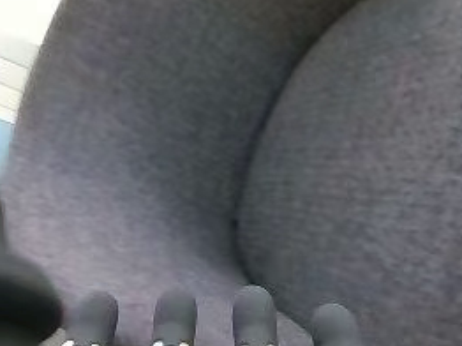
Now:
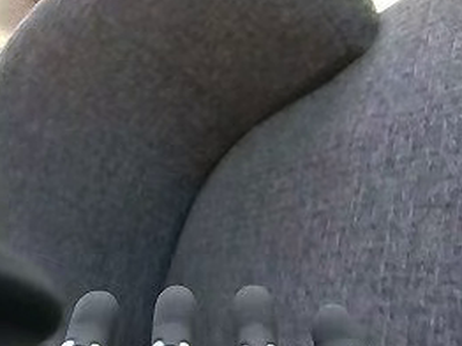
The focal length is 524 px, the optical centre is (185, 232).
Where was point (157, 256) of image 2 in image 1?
[247, 131]
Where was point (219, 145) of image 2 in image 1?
[321, 20]
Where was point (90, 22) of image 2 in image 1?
out of view
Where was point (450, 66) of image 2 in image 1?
out of view
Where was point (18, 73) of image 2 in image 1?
out of view
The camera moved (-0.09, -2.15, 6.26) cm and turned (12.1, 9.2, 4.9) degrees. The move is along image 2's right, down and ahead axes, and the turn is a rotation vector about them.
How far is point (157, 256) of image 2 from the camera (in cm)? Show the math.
In image 1: (247, 131)
Lens distortion: small
Corrected for the turn = (247, 131) rotated by (-12.1, -9.2, -4.9) degrees = (158, 242)
Parallax in y = 242 - 256 = -14 px
Pixels from centre = 242 - 232 = 10 px
Depth = (focal length * move down - pixels from centre * move ahead) / parallax = (524 * (-2.15) - 10 * 6.26) / (-14) = (-1126.6 - 62.6) / (-14) = -1189.2 / (-14) = 84.9 cm
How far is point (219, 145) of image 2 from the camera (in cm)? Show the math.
In image 1: (321, 20)
Lens distortion: small
Corrected for the turn = (321, 20) rotated by (-12.1, -9.2, -4.9) degrees = (216, 138)
Parallax in y = 138 - 145 = -7 px, too small to triangulate
Estimated depth: about 80.4 cm
